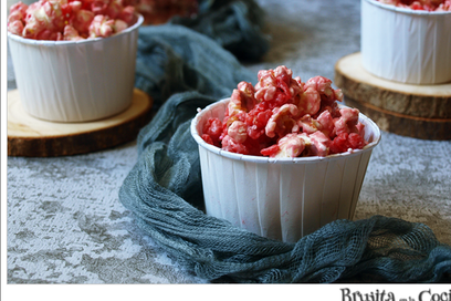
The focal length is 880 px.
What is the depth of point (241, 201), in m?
0.379
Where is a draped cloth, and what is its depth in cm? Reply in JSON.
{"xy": [176, 174], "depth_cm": 41.6}
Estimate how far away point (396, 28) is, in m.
0.484
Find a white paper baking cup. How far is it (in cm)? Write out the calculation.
Position in the image: (281, 185)
Edge pixels: (201, 176), (358, 189)
Apparent size = sqrt((358 - 201)**2 + (189 - 176)**2) = 158 px
Actual size ~ 6.7 cm
Depth = focal length * actual size / apparent size = 880 * 6.7 / 158 = 37.3 cm
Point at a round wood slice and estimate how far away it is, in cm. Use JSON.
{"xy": [412, 94], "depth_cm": 48.8}
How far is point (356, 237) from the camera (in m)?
0.370
